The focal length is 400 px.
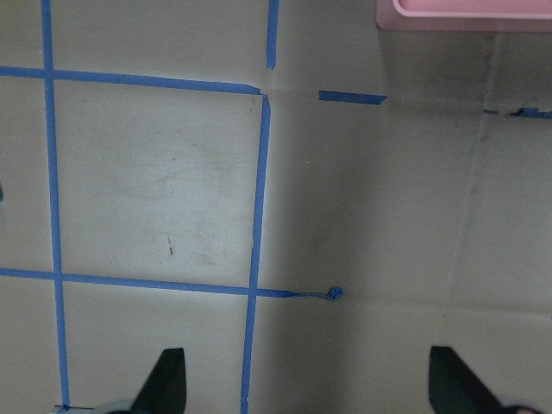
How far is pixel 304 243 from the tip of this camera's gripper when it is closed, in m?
0.318

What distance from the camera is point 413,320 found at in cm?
50.1

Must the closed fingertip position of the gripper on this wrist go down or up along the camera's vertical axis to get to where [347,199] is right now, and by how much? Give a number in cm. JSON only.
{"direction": "up", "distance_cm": 6.6}

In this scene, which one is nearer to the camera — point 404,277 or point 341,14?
point 341,14

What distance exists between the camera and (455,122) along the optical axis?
0.442 m

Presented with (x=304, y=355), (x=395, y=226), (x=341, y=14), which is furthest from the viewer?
(x=304, y=355)

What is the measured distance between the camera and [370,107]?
17.31 inches

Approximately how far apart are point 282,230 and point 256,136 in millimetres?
114

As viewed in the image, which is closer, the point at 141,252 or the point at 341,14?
the point at 341,14

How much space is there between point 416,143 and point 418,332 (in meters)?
0.238

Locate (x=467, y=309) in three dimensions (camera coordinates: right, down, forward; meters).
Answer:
(0.234, 0.128, 0.496)

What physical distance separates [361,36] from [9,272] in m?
0.500

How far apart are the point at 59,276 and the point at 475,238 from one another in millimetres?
508

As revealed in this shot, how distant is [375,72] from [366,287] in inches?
9.94

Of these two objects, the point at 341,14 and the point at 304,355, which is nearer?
the point at 341,14

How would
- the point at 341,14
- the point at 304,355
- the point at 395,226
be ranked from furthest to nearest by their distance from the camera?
1. the point at 304,355
2. the point at 395,226
3. the point at 341,14

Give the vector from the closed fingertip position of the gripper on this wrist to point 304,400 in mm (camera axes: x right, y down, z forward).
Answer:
(20, 200, 370)

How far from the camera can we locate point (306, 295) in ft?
1.620

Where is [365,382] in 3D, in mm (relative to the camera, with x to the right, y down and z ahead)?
(112, 231, 523)

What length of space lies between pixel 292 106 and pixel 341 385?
0.362 meters

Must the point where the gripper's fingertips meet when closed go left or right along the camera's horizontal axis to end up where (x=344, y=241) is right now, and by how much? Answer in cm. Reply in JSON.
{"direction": "right", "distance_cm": 6.5}

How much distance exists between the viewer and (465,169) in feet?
1.493

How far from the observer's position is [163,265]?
0.486 m

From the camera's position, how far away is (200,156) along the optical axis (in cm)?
45.4

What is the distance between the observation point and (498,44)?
0.423 metres

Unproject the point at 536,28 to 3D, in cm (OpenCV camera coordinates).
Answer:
(25.3, -17.5, 39.0)

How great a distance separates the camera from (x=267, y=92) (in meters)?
0.437
